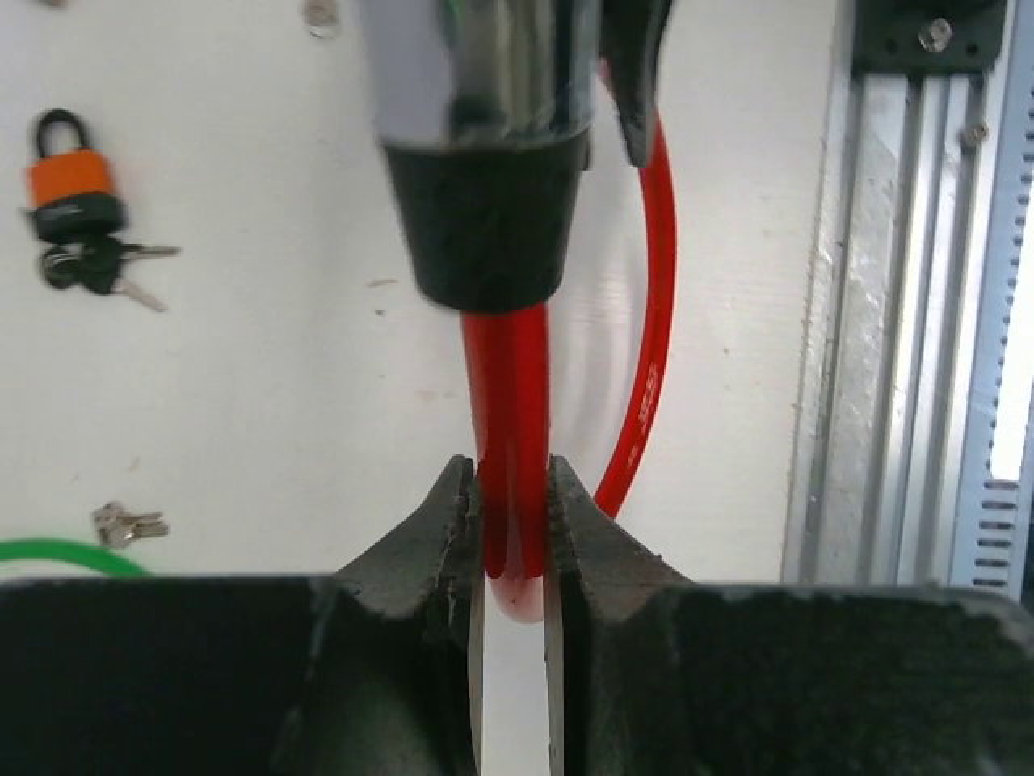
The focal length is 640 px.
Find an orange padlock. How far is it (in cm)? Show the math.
Pixel: (76, 206)
Opposite edges: (30, 189), (108, 163)
Apparent size = sqrt((108 - 30)^2 + (189 - 163)^2) = 82 px
Actual size ≈ 4.3 cm
Distance from the camera = focal length * actual size / apparent size = 640 * 4.3 / 82 = 33.6 cm
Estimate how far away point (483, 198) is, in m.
0.076
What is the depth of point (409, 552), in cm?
8.8
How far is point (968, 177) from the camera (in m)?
0.331
